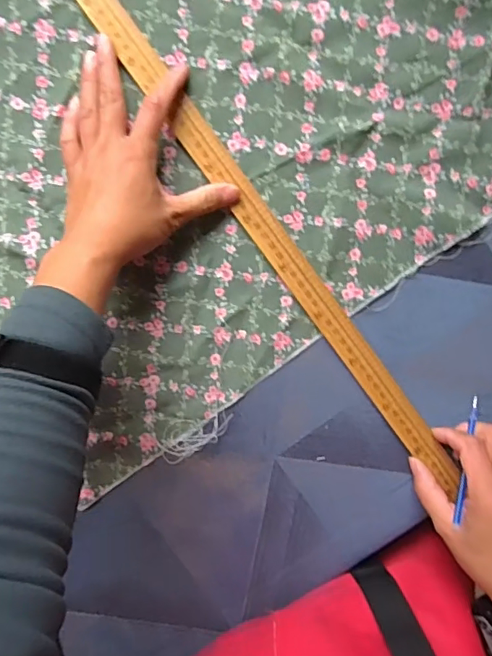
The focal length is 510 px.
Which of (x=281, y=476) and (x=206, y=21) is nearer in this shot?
(x=206, y=21)

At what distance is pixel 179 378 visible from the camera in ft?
1.432

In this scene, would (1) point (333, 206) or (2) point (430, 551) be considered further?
(2) point (430, 551)

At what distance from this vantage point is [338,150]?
0.403 m

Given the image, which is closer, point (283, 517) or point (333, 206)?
point (333, 206)

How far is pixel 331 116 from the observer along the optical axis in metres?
0.398

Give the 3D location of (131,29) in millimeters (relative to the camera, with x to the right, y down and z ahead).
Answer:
(-88, -229, 381)

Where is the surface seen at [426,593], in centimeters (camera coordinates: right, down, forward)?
(15.3, 22.6, 44.3)

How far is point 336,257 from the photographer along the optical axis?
420mm

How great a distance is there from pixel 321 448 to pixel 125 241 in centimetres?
24.8

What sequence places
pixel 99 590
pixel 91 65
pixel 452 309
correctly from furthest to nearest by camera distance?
pixel 99 590, pixel 452 309, pixel 91 65

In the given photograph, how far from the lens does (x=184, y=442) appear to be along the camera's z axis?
0.441 metres

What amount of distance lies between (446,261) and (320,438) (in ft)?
0.608

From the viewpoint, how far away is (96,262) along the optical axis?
1.092ft

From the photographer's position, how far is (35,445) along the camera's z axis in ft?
0.890

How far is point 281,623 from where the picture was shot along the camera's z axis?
1.407 feet

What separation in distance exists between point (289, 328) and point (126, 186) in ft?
0.572

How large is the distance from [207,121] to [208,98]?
0.018 metres

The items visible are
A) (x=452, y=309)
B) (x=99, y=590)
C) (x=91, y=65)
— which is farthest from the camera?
(x=99, y=590)

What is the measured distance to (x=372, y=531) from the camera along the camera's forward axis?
48.3 cm

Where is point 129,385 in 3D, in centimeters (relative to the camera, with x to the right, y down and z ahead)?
(-10.1, 4.9, 43.7)

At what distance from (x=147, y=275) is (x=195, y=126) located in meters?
0.125

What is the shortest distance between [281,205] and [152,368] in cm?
17.4
